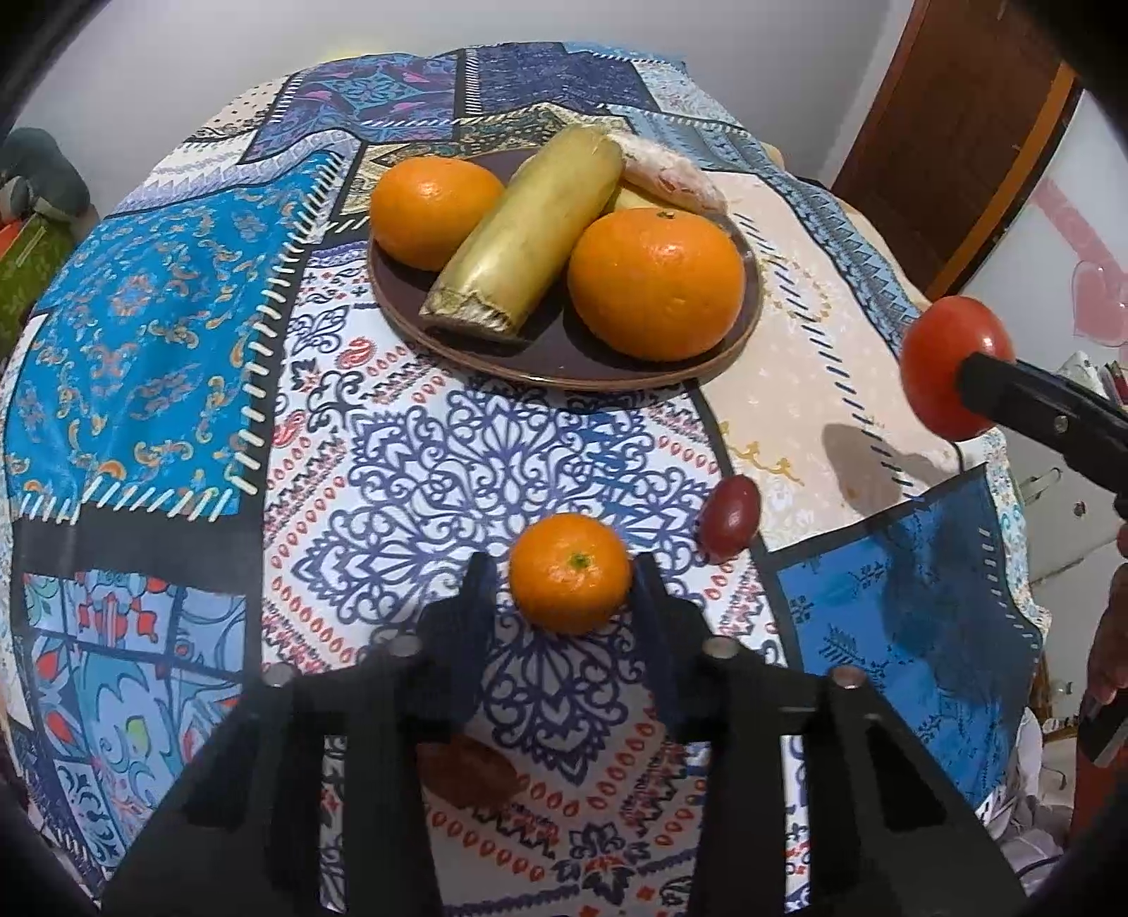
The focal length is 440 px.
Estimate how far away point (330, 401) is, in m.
0.143
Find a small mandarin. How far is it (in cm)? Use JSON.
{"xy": [570, 583], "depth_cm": 10.4}
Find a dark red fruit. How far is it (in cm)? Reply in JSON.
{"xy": [468, 771], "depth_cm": 8.9}
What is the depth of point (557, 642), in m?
0.116
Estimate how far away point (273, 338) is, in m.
0.151
